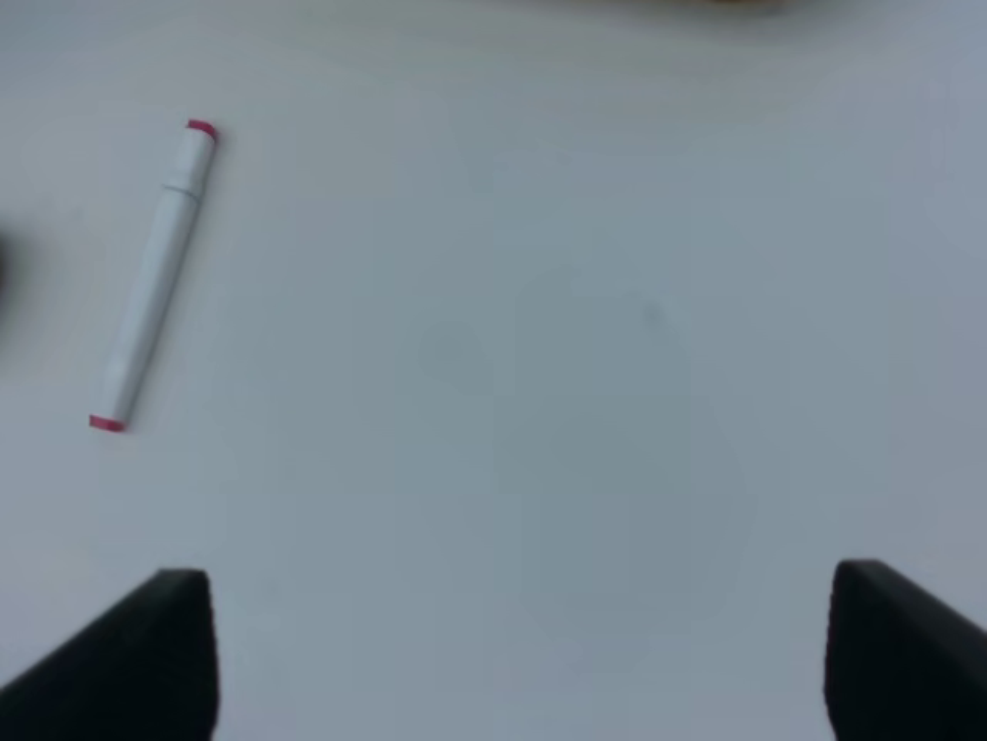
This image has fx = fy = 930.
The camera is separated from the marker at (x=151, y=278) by 43.5 centimeters.
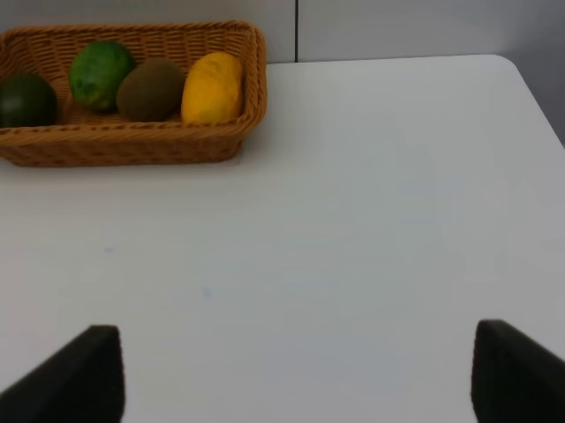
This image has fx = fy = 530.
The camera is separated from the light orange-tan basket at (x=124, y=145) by 49.8 centimeters.
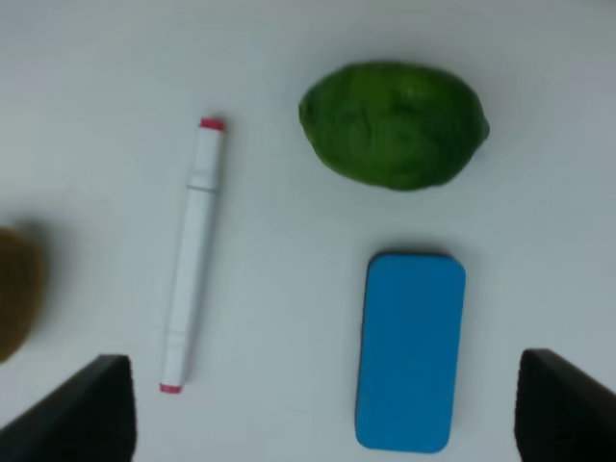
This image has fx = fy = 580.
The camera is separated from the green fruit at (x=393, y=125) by 25.0 centimeters.
